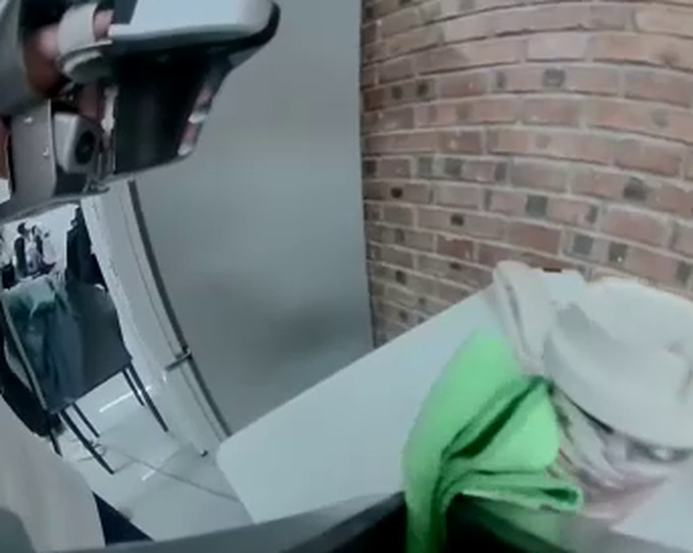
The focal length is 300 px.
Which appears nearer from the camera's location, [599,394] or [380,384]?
[599,394]

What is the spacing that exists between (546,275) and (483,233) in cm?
21.7

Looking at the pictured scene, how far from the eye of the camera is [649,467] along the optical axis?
0.194 ft

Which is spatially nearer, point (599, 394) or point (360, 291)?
point (599, 394)

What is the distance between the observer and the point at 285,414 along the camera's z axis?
12.71 inches

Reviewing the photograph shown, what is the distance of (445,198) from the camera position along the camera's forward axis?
68.7 cm

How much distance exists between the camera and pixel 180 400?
596mm

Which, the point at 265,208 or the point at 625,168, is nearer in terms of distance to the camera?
the point at 625,168

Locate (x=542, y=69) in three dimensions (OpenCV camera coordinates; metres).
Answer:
(0.316, -0.393, 0.438)

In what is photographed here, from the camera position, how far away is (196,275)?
1.946 ft

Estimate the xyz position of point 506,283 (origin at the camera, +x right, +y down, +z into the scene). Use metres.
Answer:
(0.236, 0.004, 0.416)

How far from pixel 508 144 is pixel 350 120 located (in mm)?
375

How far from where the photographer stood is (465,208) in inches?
25.62

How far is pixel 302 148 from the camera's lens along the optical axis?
0.676 metres

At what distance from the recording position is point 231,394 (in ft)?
2.220

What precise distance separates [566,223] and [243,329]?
69.5 cm

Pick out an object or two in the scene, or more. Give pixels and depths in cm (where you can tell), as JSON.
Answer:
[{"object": "green cloth", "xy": [481, 432]}, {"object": "cup", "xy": [655, 360], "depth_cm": 6.0}]

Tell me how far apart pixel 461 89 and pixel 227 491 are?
144.5 centimetres
